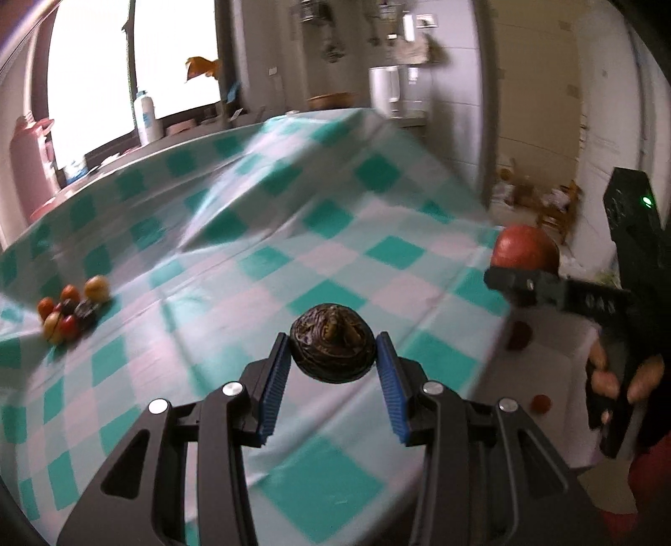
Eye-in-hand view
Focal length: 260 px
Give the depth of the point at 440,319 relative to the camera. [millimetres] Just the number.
209

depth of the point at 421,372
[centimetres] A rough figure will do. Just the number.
9

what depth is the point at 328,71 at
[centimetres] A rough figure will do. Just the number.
104

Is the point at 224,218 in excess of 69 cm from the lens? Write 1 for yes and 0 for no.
0

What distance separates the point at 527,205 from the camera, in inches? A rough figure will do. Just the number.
83

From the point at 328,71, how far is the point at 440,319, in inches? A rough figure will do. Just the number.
55

